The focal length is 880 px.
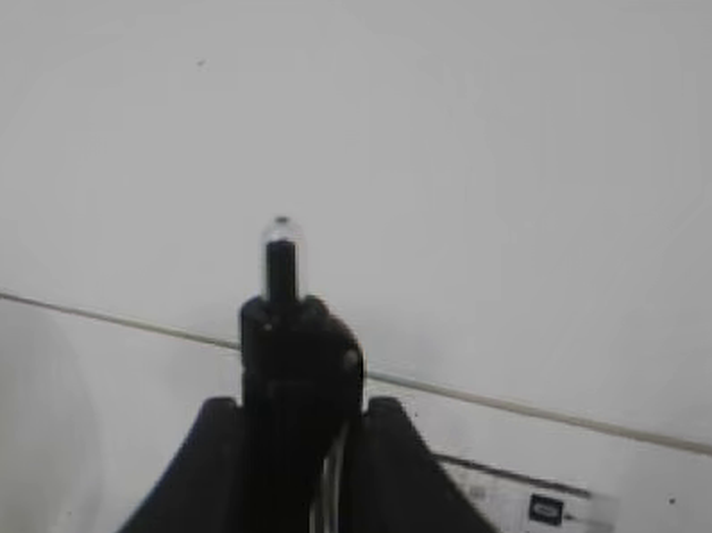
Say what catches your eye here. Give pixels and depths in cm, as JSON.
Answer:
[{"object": "black pen", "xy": [297, 328], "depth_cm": 10.9}]

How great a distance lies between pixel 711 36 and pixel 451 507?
39.7cm

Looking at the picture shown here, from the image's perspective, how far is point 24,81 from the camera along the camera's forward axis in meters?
0.454

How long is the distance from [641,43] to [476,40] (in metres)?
0.077

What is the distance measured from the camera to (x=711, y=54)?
0.419m

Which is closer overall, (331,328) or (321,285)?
(331,328)

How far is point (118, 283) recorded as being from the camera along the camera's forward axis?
359 mm

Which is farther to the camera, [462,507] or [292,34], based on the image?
[292,34]

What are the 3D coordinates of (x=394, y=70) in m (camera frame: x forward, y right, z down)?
(0.433, 0.019, -0.097)

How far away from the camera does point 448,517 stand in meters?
0.087

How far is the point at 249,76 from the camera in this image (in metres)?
0.440

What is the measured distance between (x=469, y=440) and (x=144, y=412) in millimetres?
117

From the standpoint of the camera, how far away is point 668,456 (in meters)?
0.292

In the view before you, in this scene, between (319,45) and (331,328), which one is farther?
(319,45)

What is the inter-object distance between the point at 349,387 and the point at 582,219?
0.269 meters

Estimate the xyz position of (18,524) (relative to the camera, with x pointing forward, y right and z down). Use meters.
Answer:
(0.293, -0.113, 0.087)

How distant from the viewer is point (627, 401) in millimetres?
306

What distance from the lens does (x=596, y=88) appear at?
41.1 cm
